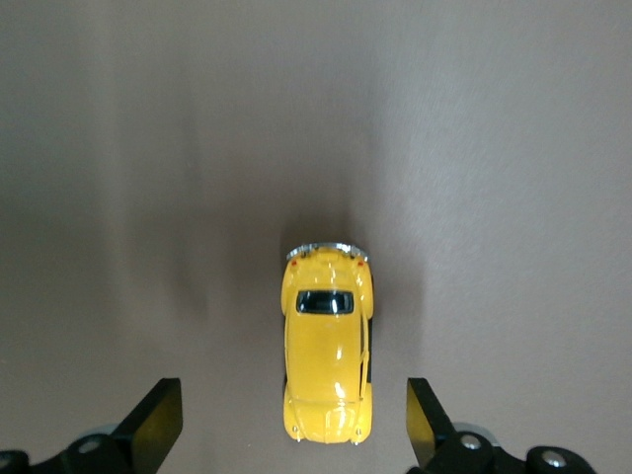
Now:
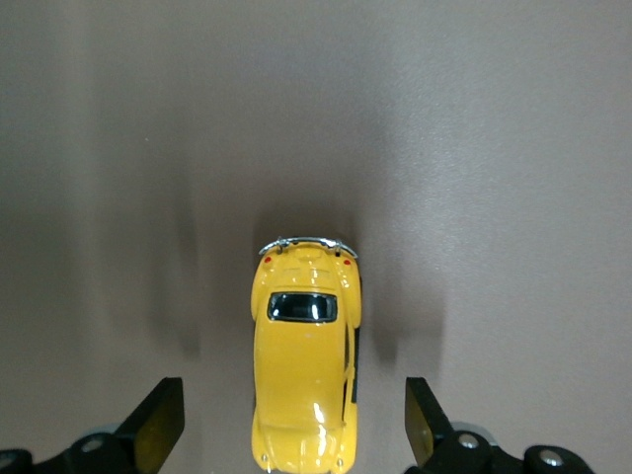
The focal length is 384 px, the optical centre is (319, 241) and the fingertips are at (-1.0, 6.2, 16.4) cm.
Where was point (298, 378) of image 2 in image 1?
[322, 361]
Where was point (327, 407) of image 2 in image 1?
[346, 385]
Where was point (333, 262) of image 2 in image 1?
[348, 264]
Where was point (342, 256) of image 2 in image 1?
[356, 258]
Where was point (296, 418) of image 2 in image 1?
[321, 394]
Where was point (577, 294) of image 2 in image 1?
[560, 287]
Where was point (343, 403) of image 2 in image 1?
[360, 382]
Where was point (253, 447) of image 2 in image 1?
[285, 420]
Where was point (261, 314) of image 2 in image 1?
[290, 309]
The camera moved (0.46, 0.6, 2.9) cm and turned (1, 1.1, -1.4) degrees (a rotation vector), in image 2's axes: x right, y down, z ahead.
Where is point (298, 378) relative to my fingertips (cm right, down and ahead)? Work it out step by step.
Match in image 1: (322, 361)
Lens distortion: small
With the camera's turn undone = (322, 361) rotated by (-1, -1.1, 1.4) degrees = (312, 368)
Disparity in x = 312 − 298 = 14 px
Pixels from centre = 312 − 319 = -7 px
Depth = (focal length × move right − pixels from centre × move ahead) / disparity = (384 × 0.46 − (-7) × 2.9) / 14 = (176.64 − (-20.3)) / 14 = 196.94 / 14 = 14.1 cm
Right of the camera = (x − centre x) × depth / focal length = (298 − 319) × 14.1 / 384 = -0.8 cm
Down from the camera = (y − centre y) × depth / focal length = (378 − 241) × 14.1 / 384 = 5.0 cm
Offset = (right, down, depth) − fingertips = (-0.8, 5.0, 14.1) − (-1.0, 6.2, 16.4) = (0.2, -1.2, -2.3) cm
Between the fingers? maybe
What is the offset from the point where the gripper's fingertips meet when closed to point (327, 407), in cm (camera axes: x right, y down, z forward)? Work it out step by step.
Match in image 1: (346, 385)
Lens distortion: small
With the camera's turn undone = (346, 385) rotated by (-1, -1.1, 1.4) degrees = (335, 393)
Disparity in y = 393 − 407 = -14 px
Pixels from centre = 393 − 241 = 152 px
Depth = (focal length × move down − pixels from centre × move ahead) / disparity = (384 × 0.6 − 152 × 2.9) / (-14) = (230.4 − 440.8) / (-14) = -210.4 / (-14) = 15.0 cm
Right of the camera = (x − centre x) × depth / focal length = (327 − 319) × 15.0 / 384 = 0.3 cm
Down from the camera = (y − centre y) × depth / focal length = (407 − 241) × 15.0 / 384 = 6.5 cm
Offset = (right, down, depth) − fingertips = (0.3, 6.5, 15.0) − (-1.0, 6.2, 16.4) = (1.3, 0.3, -1.4) cm
Between the fingers? yes
